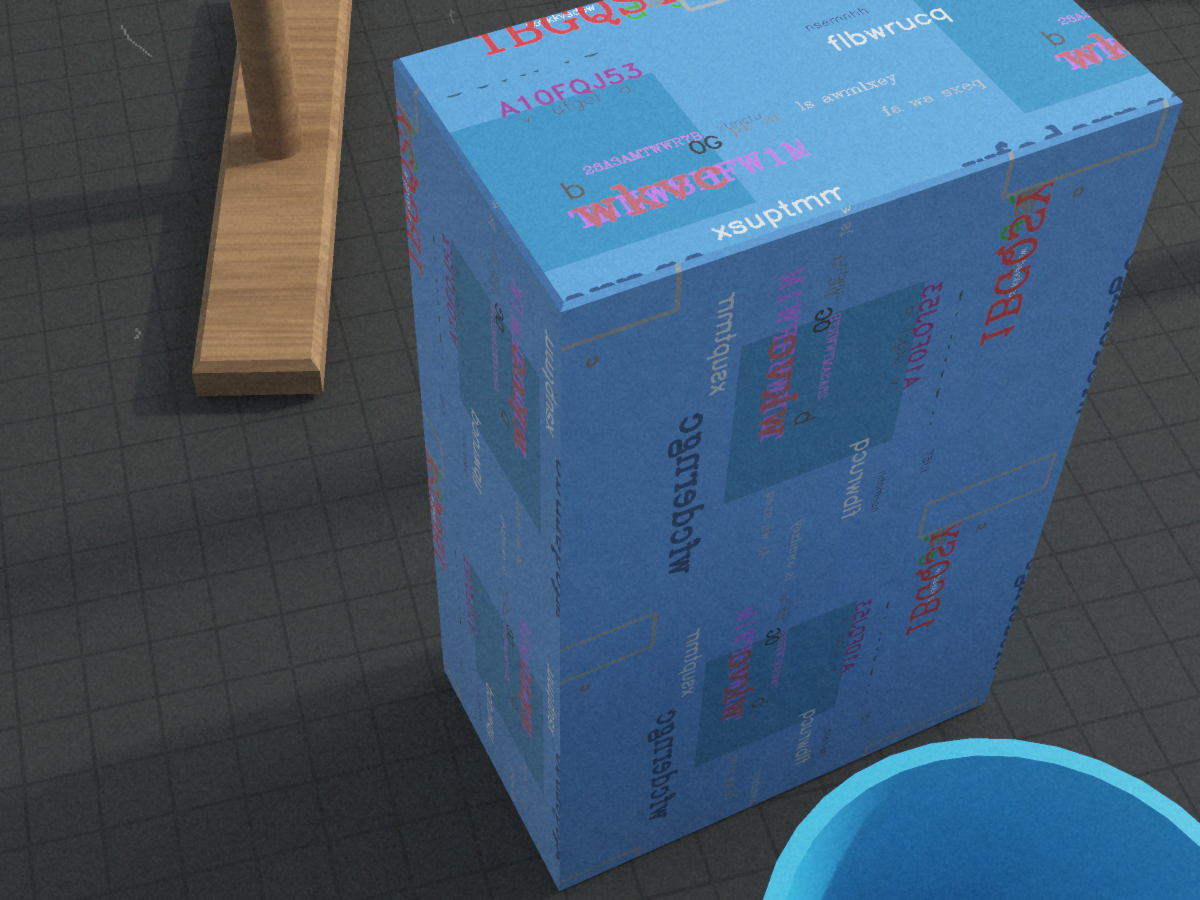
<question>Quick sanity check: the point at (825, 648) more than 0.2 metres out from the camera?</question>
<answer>yes</answer>
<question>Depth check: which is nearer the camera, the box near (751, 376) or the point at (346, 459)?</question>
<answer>the box near (751, 376)</answer>
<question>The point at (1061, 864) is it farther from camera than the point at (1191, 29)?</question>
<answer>no</answer>
